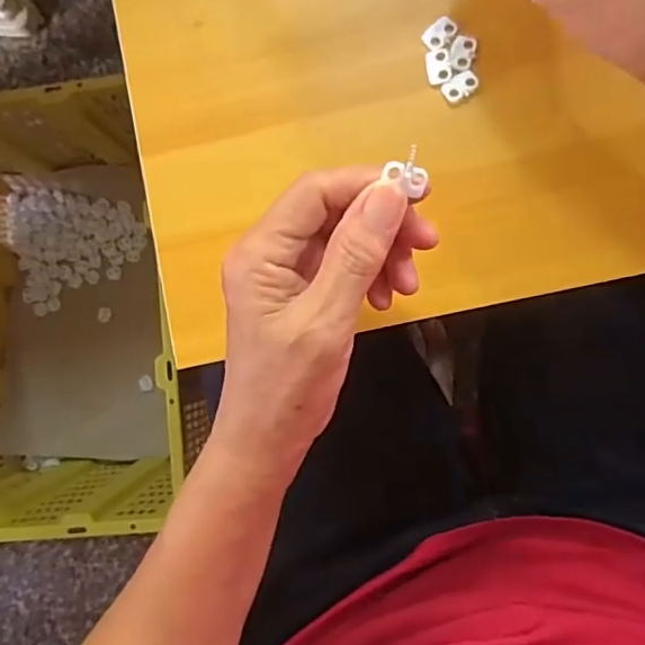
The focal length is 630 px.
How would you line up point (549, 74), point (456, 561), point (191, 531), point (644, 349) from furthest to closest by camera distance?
1. point (644, 349)
2. point (456, 561)
3. point (549, 74)
4. point (191, 531)

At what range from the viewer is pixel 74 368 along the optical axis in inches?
35.34

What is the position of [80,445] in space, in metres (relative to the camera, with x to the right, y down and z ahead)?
(-0.339, 0.170, 0.889)

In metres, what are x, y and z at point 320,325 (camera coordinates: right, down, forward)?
(-0.001, 0.001, 0.239)

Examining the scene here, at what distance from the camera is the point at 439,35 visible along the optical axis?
32.8cm

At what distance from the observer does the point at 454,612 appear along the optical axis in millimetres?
363

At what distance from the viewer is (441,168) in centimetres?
33.9

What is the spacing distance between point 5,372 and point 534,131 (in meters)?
0.790

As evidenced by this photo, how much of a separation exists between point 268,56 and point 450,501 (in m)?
0.346

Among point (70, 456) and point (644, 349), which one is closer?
point (644, 349)

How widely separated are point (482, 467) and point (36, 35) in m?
0.906

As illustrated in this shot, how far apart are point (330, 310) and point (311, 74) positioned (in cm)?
17.5

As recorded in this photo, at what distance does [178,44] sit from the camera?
0.348m

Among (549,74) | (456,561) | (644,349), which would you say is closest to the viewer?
(549,74)

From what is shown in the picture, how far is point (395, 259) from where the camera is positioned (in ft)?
0.909

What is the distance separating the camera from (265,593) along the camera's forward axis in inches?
17.88

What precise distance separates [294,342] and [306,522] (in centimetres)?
27.2

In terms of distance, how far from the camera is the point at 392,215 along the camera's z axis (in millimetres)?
244

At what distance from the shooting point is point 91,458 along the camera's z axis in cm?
89.5

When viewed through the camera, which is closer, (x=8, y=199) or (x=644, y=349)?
(x=644, y=349)

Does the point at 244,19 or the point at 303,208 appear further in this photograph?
the point at 244,19

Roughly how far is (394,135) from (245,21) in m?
0.108

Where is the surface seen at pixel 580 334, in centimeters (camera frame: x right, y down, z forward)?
(19.3, 0.8, 47.5)
